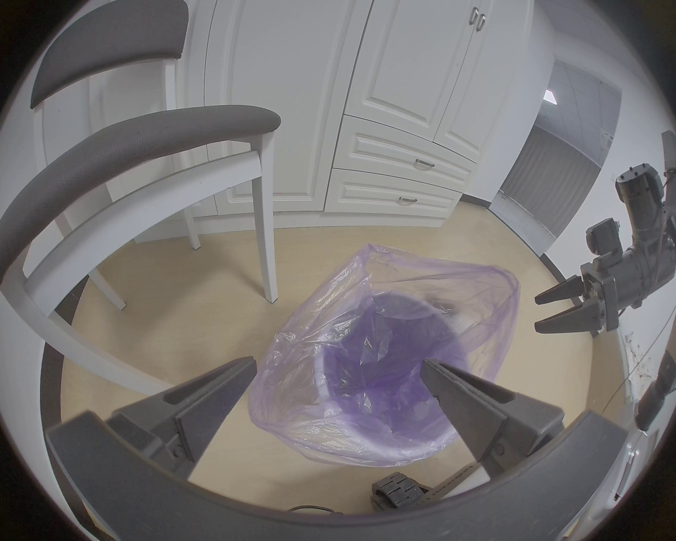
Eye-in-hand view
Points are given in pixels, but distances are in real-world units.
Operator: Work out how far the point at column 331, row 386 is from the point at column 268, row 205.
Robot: ~11.2 inches
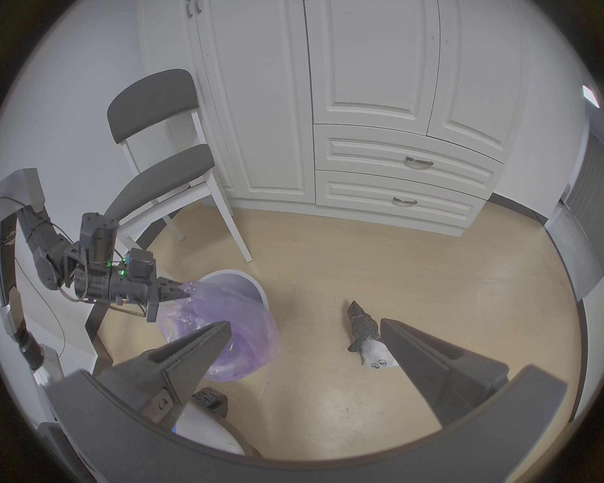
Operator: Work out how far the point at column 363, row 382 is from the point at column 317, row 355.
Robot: ~6.3 inches
